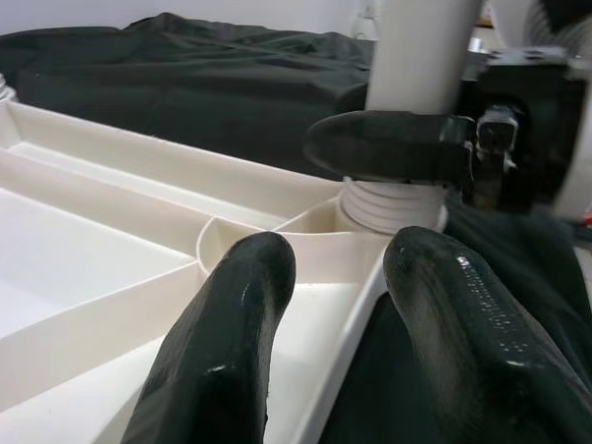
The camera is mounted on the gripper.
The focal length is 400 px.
What's the distance from my viewpoint to the spot at column 242, row 242?
=> I'd say 9.3 centimetres.
From this vantage point, how far off is the spot at column 491, row 142?
=> Roughly 13.6 centimetres.
Tell me the distance from the viewpoint to the spot at column 149, row 231.
=> Depth: 21.8 centimetres.
Who's closer to the camera, the spot at column 534, row 260 or the spot at column 449, row 254?
=> The spot at column 449, row 254 is closer.
Kindly provide the distance between the spot at column 534, row 260 and the spot at column 449, row 254.
=> Roughly 17.8 centimetres.
What depth does the camera see the spot at column 451, row 253 at?
=> Around 7.6 centimetres.
Check whether the distance from the camera to the spot at column 472, row 310 exceeds 8 centimetres. (Y/N)
=> N
